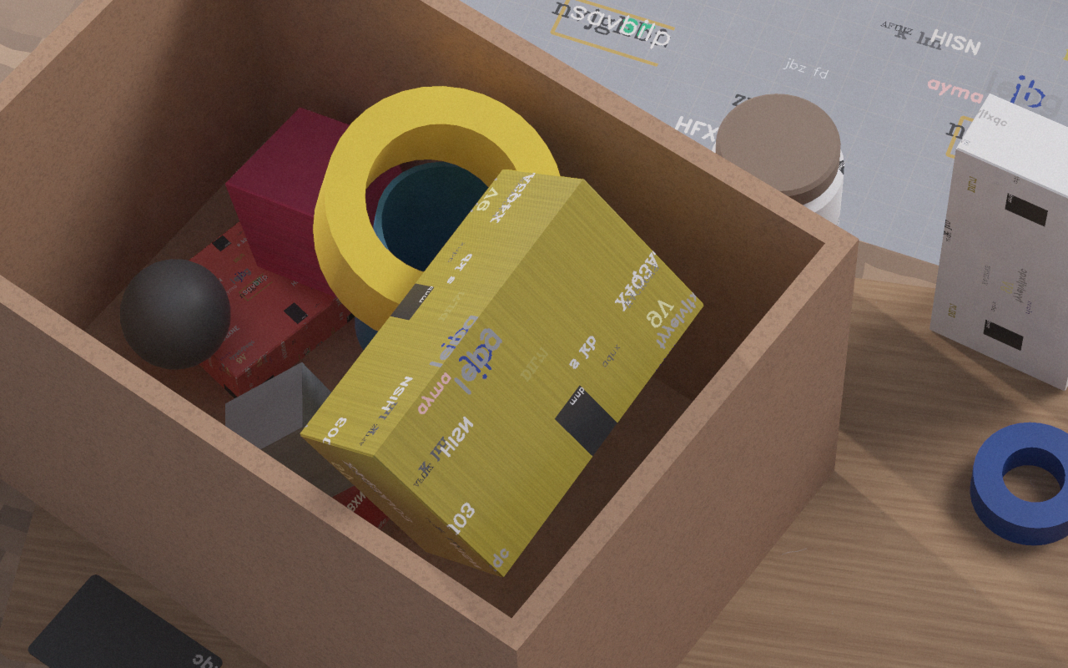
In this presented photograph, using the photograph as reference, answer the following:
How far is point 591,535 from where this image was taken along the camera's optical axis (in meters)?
1.432

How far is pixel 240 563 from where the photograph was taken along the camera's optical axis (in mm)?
1556

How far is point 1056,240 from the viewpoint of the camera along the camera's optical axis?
5.284 feet

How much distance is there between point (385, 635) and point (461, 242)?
182 millimetres

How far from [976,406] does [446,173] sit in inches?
12.21

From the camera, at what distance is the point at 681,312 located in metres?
1.498

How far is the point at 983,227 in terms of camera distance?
5.366ft

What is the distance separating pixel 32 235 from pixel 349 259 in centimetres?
20.7

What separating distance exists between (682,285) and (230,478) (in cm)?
22.3

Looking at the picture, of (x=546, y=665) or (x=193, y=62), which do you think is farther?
(x=193, y=62)

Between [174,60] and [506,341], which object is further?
[174,60]

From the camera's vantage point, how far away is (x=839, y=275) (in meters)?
1.513

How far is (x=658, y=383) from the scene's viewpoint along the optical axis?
1723 millimetres

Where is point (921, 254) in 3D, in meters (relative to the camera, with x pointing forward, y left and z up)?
(2.602, -0.307, 0.063)

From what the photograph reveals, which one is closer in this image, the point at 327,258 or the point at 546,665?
the point at 546,665

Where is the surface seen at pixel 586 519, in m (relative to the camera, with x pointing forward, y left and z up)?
(1.682, -0.027, -0.095)

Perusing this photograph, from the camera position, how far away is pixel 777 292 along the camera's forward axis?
1.571 m
